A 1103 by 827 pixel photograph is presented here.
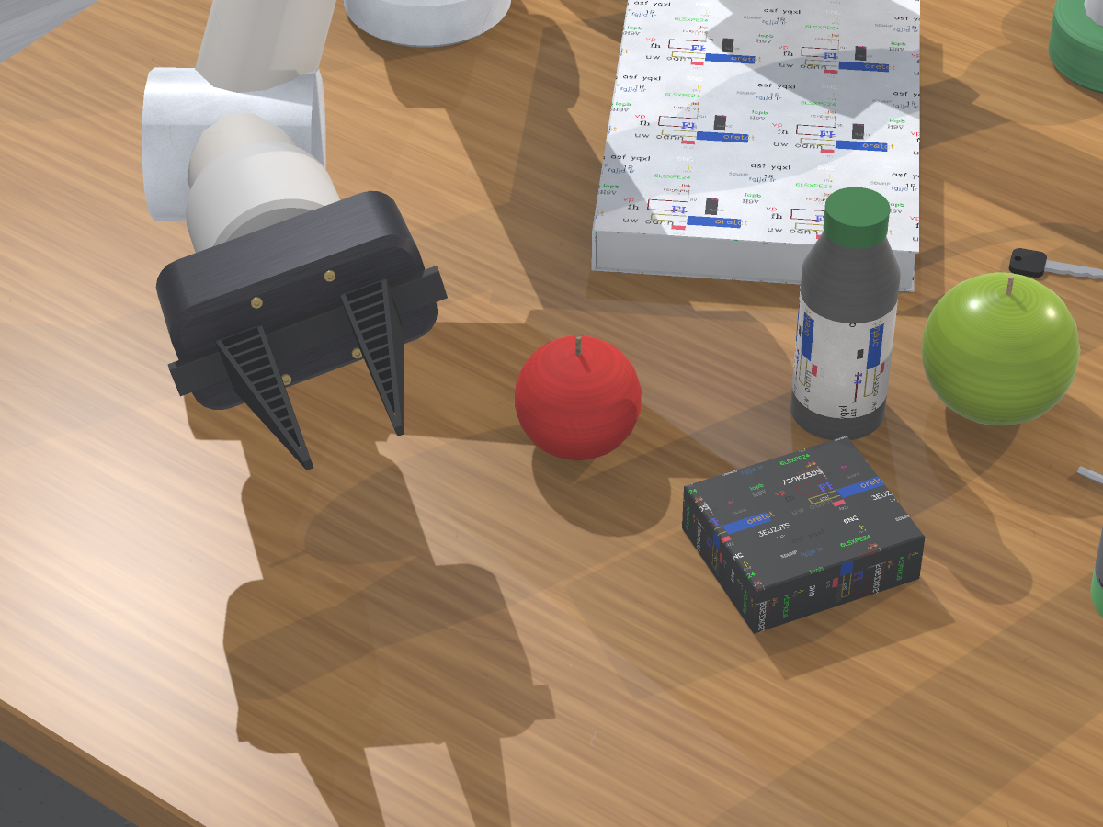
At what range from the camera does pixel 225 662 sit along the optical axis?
116.4 cm

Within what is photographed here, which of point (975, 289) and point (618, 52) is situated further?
point (618, 52)

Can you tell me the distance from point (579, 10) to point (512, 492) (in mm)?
417

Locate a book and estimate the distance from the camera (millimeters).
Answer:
(756, 133), 1415 millimeters

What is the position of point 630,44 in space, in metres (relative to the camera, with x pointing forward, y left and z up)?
(1.479, -0.045, 0.210)

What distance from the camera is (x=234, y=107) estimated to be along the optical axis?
127.2 centimetres

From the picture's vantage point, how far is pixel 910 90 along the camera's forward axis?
4.741 ft

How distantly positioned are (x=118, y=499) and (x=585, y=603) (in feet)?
0.765

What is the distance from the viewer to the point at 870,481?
1.209 meters

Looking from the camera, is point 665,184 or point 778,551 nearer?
point 778,551

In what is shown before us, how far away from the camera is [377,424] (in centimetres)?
128.1

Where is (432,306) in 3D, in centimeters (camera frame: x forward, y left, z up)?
(116.5, 5.3, 4.8)

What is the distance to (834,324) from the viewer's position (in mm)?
1224

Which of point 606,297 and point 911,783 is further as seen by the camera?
point 606,297

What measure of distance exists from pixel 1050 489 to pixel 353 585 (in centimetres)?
33.7

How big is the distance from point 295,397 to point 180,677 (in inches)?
7.52

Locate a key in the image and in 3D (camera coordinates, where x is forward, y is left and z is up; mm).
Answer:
(1040, 264), at (1369, -258, 79)

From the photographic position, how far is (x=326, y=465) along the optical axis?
1259mm

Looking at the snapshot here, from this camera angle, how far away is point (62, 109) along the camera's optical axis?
147.8cm
